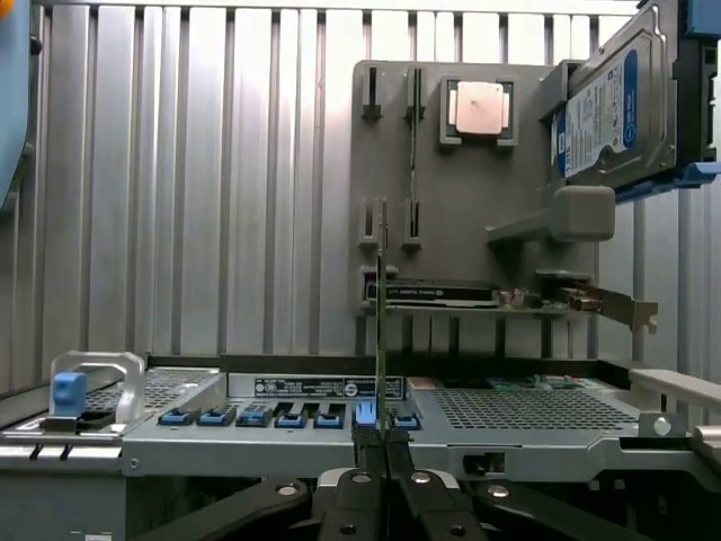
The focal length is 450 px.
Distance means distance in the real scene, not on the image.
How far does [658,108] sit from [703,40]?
0.036 m

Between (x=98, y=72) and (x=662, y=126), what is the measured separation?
42.7 centimetres

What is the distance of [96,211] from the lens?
0.380m

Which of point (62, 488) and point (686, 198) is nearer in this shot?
point (62, 488)

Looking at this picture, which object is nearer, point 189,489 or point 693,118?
point 693,118

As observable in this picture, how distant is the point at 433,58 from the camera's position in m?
0.384

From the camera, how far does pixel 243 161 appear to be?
0.381 meters

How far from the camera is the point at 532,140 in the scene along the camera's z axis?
1.232 feet

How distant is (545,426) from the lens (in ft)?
0.785

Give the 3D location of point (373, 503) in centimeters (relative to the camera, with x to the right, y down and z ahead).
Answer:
(0.3, 4.5, 8.8)

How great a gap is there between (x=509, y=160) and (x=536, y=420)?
220 millimetres

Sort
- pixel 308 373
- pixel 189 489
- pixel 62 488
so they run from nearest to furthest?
pixel 62 488, pixel 189 489, pixel 308 373

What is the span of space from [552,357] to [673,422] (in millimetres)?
153

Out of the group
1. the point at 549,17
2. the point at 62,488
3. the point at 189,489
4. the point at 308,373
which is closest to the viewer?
the point at 62,488

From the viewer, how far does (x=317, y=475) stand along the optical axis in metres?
0.209

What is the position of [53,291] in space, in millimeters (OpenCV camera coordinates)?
(-264, 13, 379)

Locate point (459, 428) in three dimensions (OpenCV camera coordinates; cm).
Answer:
(5.3, 8.1, 23.5)

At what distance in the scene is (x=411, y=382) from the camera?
343 millimetres

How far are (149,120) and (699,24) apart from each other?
1.275 ft

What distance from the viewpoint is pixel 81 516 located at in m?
0.213

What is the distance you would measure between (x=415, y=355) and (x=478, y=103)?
0.708ft

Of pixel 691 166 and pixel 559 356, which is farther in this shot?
pixel 559 356

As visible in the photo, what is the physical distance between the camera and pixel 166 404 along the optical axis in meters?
0.271
